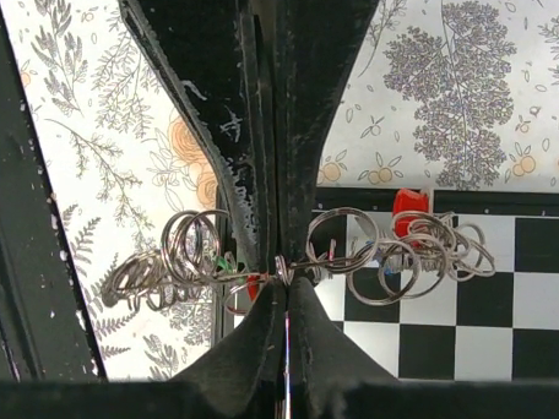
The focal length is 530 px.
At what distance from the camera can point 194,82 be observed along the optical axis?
9.3 cm

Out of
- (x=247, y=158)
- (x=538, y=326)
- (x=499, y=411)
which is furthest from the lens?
(x=538, y=326)

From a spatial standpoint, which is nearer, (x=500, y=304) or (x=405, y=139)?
(x=500, y=304)

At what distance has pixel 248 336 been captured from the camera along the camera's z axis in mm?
99

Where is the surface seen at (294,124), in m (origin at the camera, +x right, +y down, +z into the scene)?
(0.003, -0.017, 0.105)

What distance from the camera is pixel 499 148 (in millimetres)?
357

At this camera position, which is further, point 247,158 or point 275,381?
point 247,158

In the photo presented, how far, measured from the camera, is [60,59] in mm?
393

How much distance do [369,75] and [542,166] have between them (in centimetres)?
13.2

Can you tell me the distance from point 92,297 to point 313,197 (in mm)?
301

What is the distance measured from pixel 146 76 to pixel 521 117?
0.264m

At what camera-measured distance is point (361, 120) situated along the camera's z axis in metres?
0.368

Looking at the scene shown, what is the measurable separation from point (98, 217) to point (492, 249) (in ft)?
0.889

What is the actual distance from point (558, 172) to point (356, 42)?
311 millimetres

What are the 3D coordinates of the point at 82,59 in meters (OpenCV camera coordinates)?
(-0.143, -0.109, 0.391)

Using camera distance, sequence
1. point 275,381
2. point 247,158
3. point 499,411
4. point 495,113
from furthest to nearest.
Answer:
point 495,113 > point 247,158 > point 275,381 > point 499,411

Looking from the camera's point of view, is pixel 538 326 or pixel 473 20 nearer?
pixel 538 326

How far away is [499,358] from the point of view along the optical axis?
0.330 metres

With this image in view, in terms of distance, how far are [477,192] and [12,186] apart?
327mm

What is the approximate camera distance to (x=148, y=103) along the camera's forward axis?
384 mm

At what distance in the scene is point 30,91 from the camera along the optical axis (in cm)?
39.4

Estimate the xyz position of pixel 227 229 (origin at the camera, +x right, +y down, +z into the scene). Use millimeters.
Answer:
(-35, 14, 355)

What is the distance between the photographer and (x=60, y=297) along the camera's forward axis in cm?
38.3
